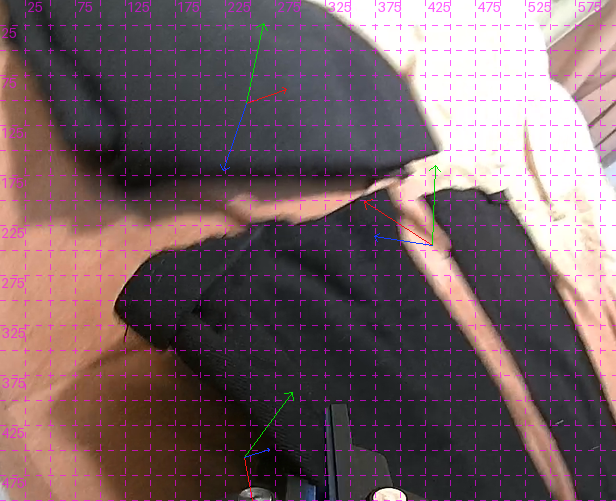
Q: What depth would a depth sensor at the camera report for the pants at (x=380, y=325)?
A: I'd say 20.7 centimetres.
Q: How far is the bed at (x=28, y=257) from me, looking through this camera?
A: It's about 11.8 centimetres away.
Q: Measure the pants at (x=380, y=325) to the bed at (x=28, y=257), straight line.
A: They're about 16.4 centimetres apart.
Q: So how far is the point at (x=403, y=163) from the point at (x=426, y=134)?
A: roughly 4.9 centimetres
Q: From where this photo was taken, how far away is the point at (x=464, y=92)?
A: 48.3 centimetres, roughly.
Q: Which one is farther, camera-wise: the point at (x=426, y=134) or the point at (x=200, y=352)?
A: Probably the point at (x=426, y=134).
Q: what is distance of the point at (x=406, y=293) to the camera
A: Estimated at 24.0 centimetres.
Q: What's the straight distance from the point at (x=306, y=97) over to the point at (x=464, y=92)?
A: Around 34.2 centimetres.
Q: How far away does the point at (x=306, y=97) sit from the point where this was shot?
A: 23.3 centimetres.
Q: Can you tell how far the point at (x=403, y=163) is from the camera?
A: Roughly 29.0 centimetres.
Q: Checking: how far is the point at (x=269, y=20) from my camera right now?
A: I'd estimate 26.4 centimetres.
